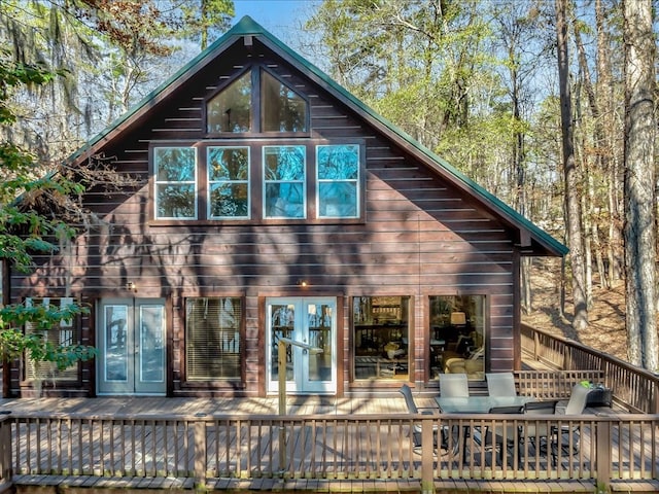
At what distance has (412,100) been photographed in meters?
15.7

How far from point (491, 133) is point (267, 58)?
9.93m

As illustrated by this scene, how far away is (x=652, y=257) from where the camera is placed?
880cm

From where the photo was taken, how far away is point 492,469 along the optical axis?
5258 millimetres

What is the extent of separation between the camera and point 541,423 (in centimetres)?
556

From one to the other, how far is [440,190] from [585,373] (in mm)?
4281

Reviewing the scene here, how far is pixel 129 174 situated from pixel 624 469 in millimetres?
8991

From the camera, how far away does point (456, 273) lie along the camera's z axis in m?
8.59

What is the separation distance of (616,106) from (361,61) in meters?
9.38

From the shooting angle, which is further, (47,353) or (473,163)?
(473,163)

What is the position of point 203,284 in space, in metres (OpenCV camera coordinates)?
(-2.41, 0.72, 8.74)

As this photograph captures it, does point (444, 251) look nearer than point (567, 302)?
Yes

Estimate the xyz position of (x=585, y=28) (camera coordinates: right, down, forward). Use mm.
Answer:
(9055, -7744, 16172)

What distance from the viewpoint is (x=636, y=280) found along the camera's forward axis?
29.3 feet

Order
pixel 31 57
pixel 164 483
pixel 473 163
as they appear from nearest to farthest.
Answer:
pixel 164 483 < pixel 31 57 < pixel 473 163

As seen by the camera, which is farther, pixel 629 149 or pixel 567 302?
pixel 567 302

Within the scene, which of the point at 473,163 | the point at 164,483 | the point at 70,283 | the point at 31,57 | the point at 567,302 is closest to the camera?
the point at 164,483

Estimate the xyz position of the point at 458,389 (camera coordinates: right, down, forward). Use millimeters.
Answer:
(2014, 2222, 7121)

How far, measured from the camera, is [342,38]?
1794 centimetres

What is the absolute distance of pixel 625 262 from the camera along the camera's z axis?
9227 millimetres

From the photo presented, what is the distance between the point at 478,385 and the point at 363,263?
3.15m

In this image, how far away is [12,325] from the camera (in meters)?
8.58

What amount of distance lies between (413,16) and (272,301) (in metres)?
13.2
